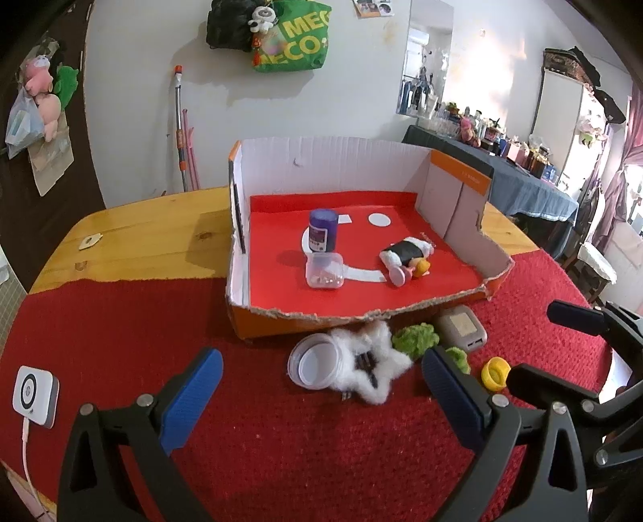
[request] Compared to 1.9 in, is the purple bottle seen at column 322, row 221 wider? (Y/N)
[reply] N.
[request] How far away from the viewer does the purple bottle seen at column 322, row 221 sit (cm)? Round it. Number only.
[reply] 22
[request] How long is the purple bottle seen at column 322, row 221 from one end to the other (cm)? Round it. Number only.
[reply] 4
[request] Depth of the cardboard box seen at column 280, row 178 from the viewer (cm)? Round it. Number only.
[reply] 30
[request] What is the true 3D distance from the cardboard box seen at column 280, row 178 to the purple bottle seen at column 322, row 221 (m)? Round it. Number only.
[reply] 0.13
